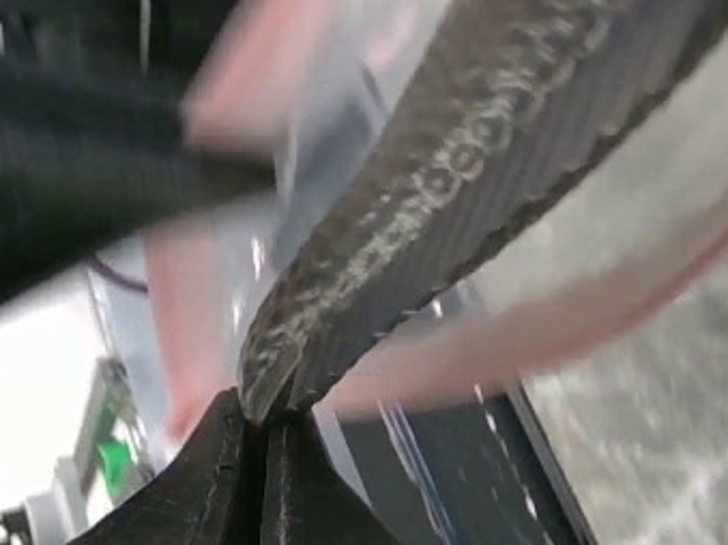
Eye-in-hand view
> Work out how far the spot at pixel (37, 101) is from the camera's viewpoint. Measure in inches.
5.1 in.
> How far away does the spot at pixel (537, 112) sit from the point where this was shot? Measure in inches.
3.6 in.
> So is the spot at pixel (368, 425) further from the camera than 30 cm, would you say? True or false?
True.
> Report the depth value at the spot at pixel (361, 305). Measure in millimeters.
110 mm.
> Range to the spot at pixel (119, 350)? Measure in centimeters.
86.4 cm.
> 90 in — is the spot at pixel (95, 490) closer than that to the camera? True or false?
True.
